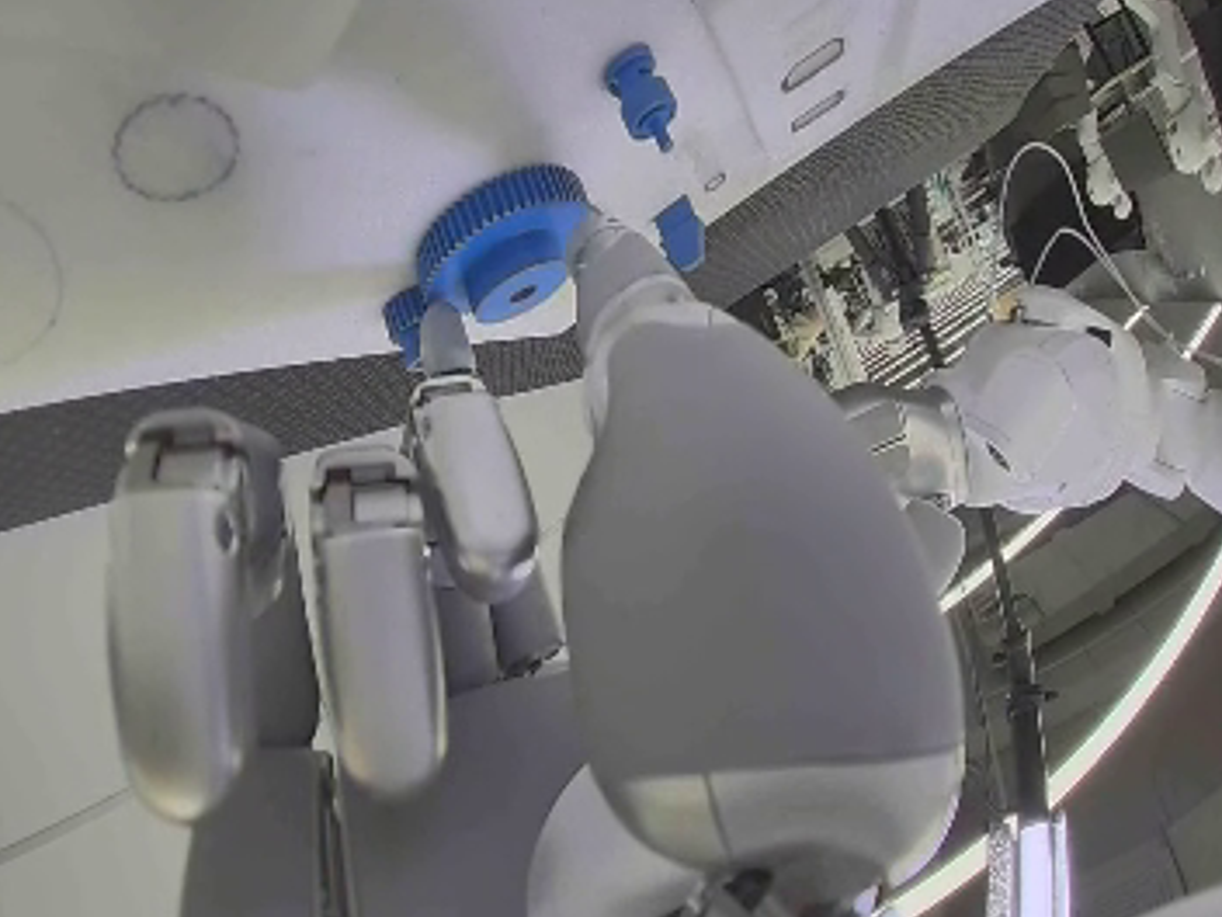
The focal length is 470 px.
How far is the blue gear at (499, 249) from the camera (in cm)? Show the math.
Physical span ≈ 5.6 cm
Opposite edges: (429, 297), (585, 193)
Span in the image = sqrt((585 - 429)^2 + (297 - 193)^2) = 187 px
Depth = focal length * physical span / span in the image = 470 * 5.6 / 187 = 14.1 cm
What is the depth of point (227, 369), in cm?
13.9
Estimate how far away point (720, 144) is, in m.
0.17
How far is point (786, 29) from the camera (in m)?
0.11
